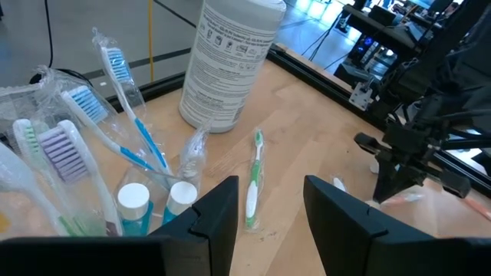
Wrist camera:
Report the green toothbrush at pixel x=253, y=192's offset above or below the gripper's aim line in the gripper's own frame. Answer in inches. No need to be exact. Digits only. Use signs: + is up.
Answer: -5
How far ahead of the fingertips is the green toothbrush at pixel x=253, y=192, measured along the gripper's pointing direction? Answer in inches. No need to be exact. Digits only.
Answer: 8
